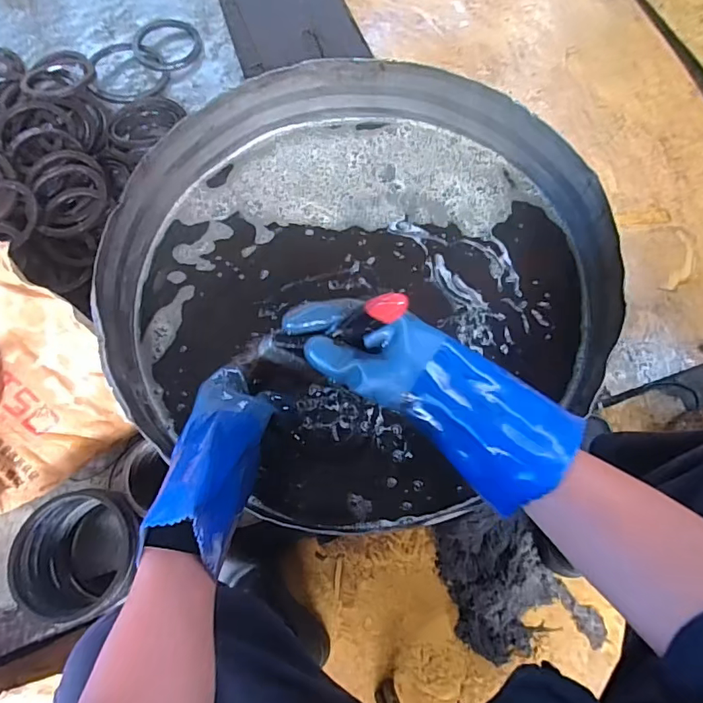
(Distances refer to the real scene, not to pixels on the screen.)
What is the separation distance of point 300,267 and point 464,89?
302 mm

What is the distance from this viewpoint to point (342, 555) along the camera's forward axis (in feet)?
2.542

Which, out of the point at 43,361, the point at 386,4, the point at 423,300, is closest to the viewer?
the point at 423,300

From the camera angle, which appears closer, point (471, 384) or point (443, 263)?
point (471, 384)

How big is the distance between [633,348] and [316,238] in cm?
62.8

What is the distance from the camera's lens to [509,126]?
616 mm

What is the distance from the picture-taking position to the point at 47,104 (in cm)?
90.5

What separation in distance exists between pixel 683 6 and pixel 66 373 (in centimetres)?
144.4

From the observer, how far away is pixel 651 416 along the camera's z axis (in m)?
0.834

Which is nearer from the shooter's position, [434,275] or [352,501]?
[352,501]

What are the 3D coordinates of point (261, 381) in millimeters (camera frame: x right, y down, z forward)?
(-84, 28, 453)

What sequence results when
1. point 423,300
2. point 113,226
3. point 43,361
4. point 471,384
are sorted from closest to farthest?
1. point 471,384
2. point 113,226
3. point 423,300
4. point 43,361

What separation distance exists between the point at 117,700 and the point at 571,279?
2.013 ft

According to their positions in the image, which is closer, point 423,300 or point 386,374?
point 386,374

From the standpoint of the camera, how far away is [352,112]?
692 mm

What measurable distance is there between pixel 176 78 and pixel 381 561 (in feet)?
3.319

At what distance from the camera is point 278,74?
58.9cm

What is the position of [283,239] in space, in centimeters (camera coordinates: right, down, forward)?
(-8.6, -14.1, 61.3)

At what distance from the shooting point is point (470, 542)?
748 mm

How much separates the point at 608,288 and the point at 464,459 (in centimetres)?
31.4

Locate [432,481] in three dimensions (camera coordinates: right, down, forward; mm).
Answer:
(88, 142, 530)

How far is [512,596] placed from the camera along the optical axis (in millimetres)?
738

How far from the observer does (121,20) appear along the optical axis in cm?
104.4
